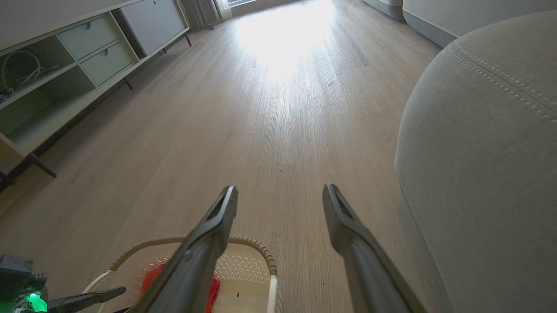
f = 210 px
What's the distance between the grey seat at (479, 152) and the surface at (55, 101)?
=> 181.0 centimeters.
Depth reading at the surface at (55, 101)?
=> 119.6 centimeters.
From this vantage point, how far off is the grey seat at (479, 152)?
=> 19.9 centimeters.
I'd like the distance from the camera to the surface at (327, 48).
=> 129.4 centimeters.
Which one is closer up, the surface at (82, 42) or the surface at (492, 154)?
=> The surface at (492, 154).
